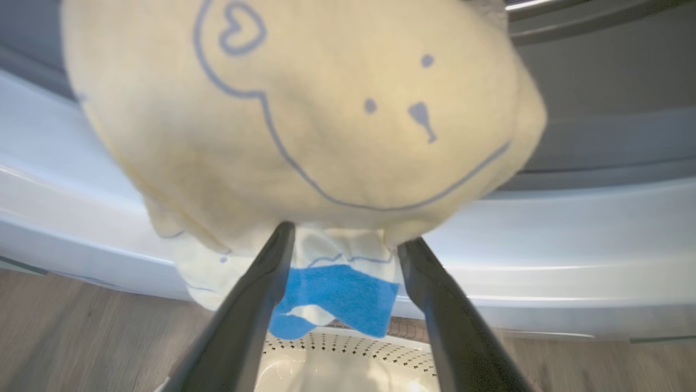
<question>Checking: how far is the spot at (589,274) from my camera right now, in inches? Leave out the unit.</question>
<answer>4.6</answer>
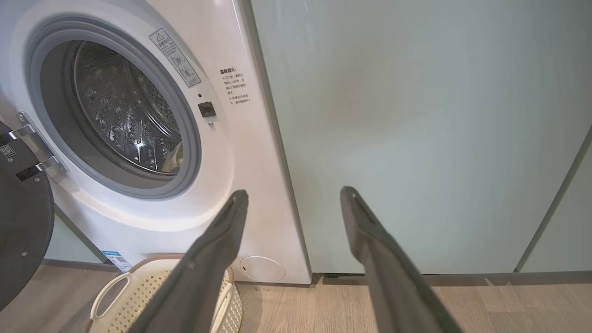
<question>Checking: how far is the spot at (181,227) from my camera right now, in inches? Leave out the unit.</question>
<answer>19.9</answer>
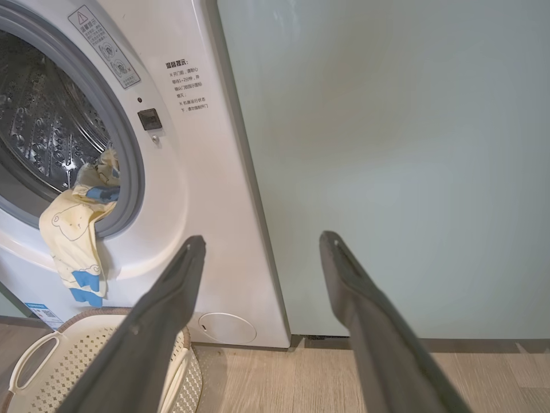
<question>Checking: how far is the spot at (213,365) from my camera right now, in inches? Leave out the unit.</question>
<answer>22.3</answer>
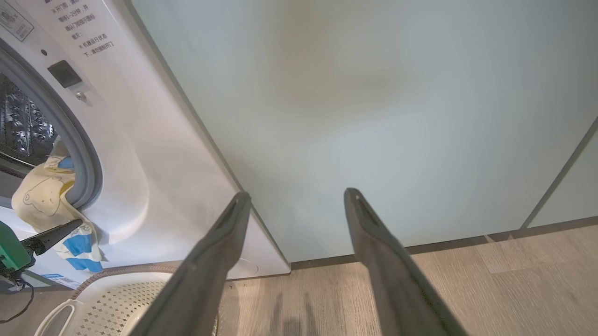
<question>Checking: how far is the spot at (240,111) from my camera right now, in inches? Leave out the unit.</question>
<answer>8.6</answer>
